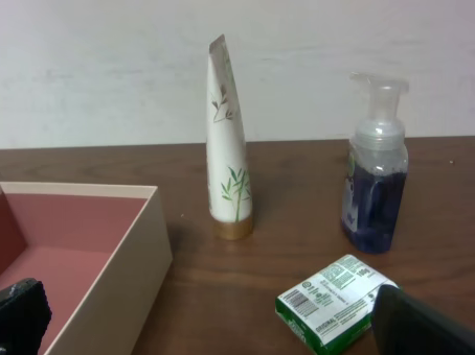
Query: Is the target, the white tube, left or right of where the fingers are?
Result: right
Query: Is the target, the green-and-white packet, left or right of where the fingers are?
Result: right
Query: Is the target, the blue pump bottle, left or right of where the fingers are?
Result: right
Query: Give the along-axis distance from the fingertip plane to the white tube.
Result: 24.7 cm
